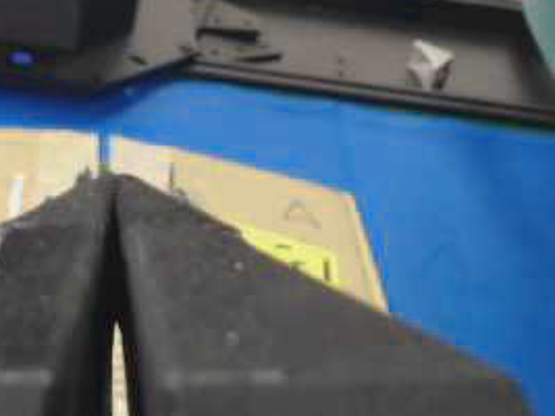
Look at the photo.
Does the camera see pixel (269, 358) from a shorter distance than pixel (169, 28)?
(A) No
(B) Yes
(B)
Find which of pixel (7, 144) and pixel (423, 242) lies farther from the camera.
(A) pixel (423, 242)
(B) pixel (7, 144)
(A)
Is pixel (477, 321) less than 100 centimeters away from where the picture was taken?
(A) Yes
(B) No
(A)
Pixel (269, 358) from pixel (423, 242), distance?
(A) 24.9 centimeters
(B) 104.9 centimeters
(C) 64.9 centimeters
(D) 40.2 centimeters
(C)
